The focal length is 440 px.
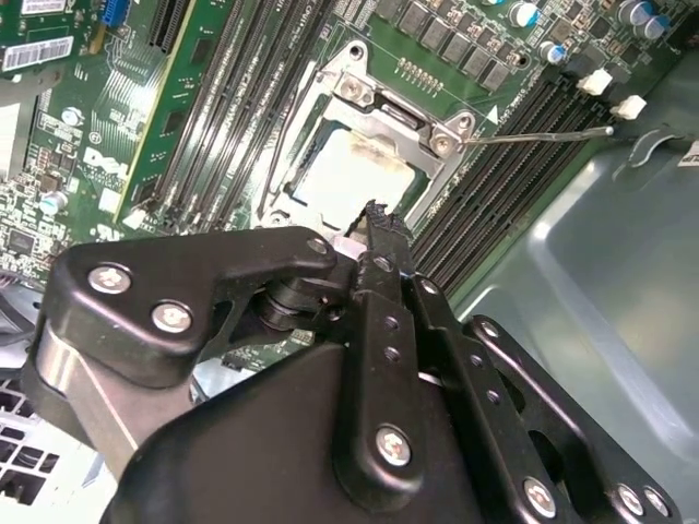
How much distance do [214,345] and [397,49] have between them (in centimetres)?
14.0

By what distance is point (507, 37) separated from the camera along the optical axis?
172mm

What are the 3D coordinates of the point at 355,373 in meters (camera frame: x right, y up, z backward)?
(0.001, -0.020, -0.075)

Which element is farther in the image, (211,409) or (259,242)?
(259,242)

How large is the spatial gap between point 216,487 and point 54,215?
0.209 m

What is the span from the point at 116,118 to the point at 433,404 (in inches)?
7.01

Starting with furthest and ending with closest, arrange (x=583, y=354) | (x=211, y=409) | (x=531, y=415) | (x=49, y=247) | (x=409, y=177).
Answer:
1. (x=49, y=247)
2. (x=409, y=177)
3. (x=583, y=354)
4. (x=531, y=415)
5. (x=211, y=409)

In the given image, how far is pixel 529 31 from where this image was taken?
0.171 m

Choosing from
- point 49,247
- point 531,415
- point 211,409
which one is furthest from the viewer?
point 49,247

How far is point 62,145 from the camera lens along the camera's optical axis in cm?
19.1

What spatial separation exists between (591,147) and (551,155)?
1.9 centimetres

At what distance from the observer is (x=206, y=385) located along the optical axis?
29.6cm

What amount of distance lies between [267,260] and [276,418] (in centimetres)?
4.0

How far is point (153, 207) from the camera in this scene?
0.653 feet

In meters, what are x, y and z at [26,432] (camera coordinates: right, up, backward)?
(-0.178, -0.096, -0.238)

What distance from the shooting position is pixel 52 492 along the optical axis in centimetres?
22.3

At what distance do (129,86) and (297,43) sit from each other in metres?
0.073

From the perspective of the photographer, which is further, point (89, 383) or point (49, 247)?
point (49, 247)

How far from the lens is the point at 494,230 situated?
220 mm

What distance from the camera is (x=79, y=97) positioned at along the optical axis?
0.180 metres

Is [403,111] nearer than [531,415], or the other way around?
[531,415]

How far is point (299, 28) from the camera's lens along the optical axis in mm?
168

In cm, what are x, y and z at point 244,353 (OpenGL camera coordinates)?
(-6.2, -5.6, -26.2)
